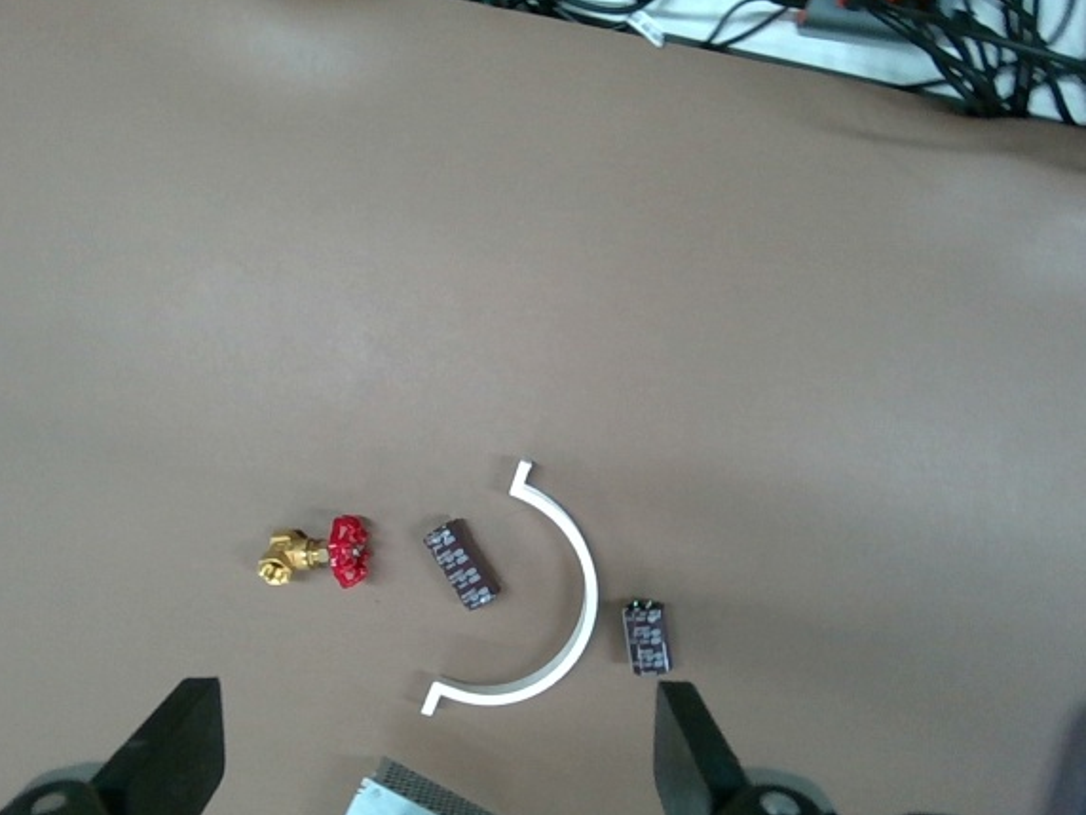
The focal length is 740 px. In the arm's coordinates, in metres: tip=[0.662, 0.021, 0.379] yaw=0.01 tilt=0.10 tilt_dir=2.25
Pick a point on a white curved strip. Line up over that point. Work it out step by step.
White curved strip: at (488, 696)
Going straight down, the gripper lands at: (505, 523)
Offset right in the picture: about -0.014 m
Offset up in the picture: about -0.123 m
Picture right, in the arm's axes = (cos(yaw), sin(yaw)) = (cos(0.01), sin(0.01)) = (1.000, 0.010)
Picture up, in the arm's axes = (-sin(yaw), cos(yaw)) = (-0.010, 1.000)
Move = offset right * picture right + offset up * picture up = -0.014 * (1.000, 0.010) + (-0.123) * (-0.010, 1.000) = (-0.013, -0.123) m
Target = tip + move = (0.662, 0.021) + (-0.013, -0.123) = (0.649, -0.102) m
Length of the move = sqrt((-0.013)^2 + (-0.123)^2) = 0.124 m
Lined up before moving (within 0.02 m)? 0.124 >= 0.02, so no
